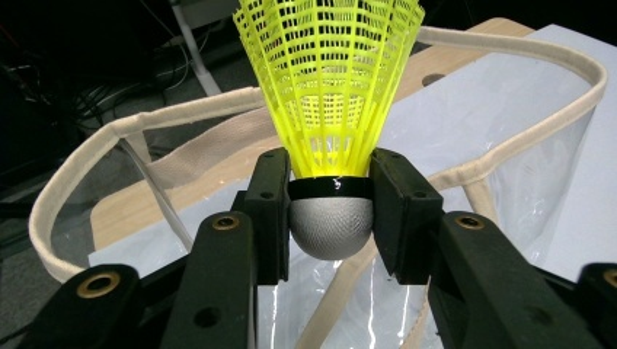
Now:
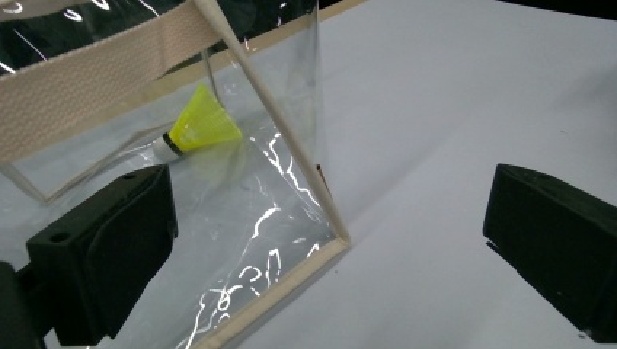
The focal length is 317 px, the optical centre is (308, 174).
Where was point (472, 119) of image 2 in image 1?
out of view
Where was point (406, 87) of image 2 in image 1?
[561, 190]
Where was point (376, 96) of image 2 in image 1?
[528, 197]
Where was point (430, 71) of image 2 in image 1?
[586, 170]
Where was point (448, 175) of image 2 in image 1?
out of view
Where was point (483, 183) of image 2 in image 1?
out of view
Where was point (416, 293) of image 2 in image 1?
out of view
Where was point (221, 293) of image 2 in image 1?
out of view
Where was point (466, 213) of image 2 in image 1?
out of view
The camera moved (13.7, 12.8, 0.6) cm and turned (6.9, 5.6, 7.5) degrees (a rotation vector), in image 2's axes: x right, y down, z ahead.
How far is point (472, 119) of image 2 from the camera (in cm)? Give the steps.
Same point in image 1: out of view, so can't triangulate
Estimated depth ≈ 31.9 cm
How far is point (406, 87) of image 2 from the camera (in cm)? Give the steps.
Same point in image 1: (561, 190)
Lens distortion: small
With the camera's turn undone = (561, 190) rotated by (-6.9, -5.6, -7.5) degrees = (518, 197)
Parallax in x = 518 − 406 = 112 px
Pixels from centre = 518 − 308 = 210 px
Depth = (focal length × move right − pixels from centre × move ahead) / parallax = (317 × 13.7 − 210 × 0.6) / 112 = (4342.9 − 126) / 112 = 4216.9 / 112 = 37.7 cm
